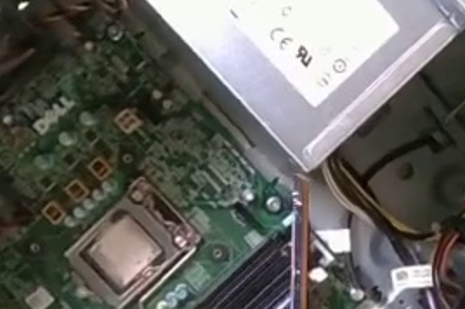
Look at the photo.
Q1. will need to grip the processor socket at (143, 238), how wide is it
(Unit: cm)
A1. Edge to edge, the processor socket at (143, 238) spans 6.9 cm.

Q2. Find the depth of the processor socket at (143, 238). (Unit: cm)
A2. From the viewpoint of this photo, the processor socket at (143, 238) is 39.5 cm away.

